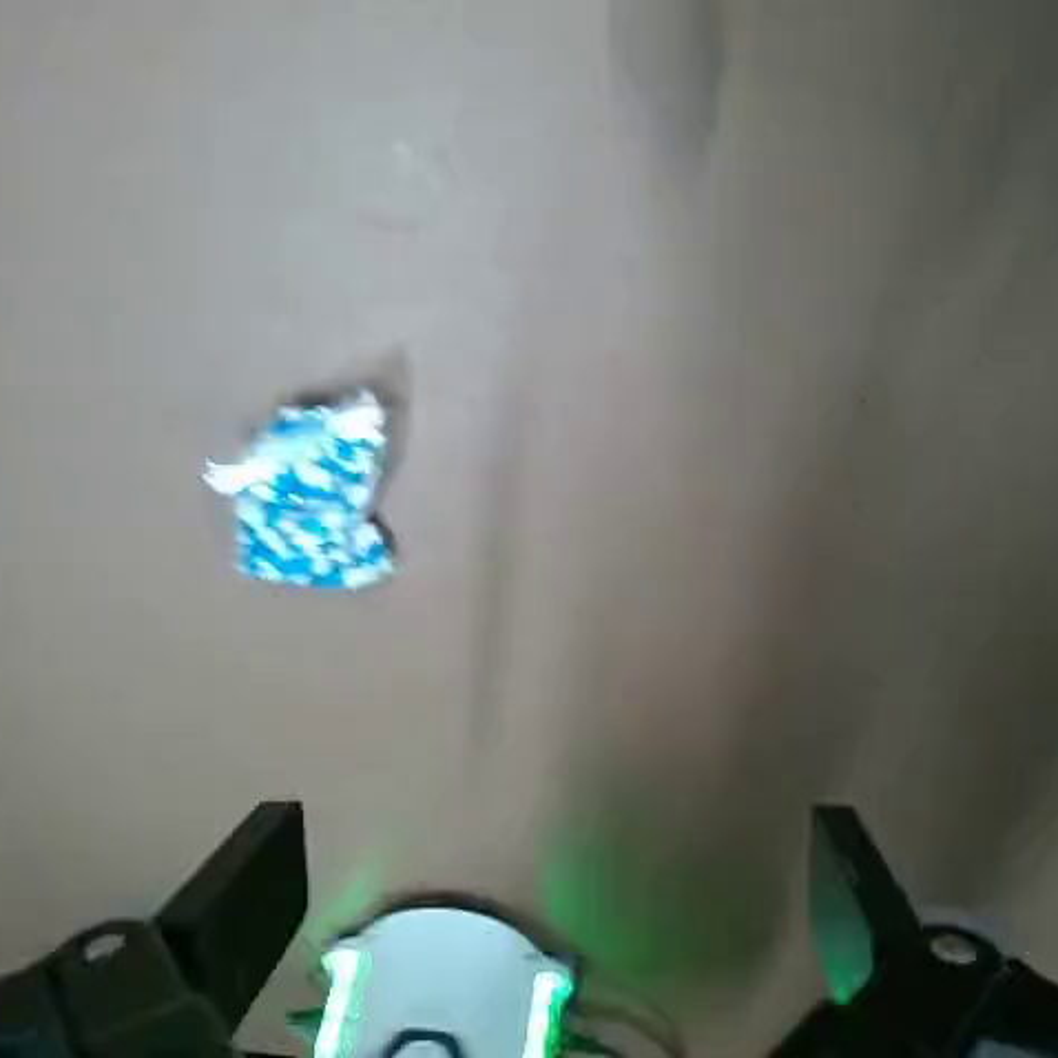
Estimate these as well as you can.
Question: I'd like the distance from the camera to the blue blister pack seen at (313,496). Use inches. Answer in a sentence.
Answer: Seen from the camera, the blue blister pack seen at (313,496) lies at a depth of 18 in.

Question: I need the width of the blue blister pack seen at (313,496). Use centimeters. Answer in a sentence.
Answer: Edge to edge, the blue blister pack seen at (313,496) spans 9 cm.

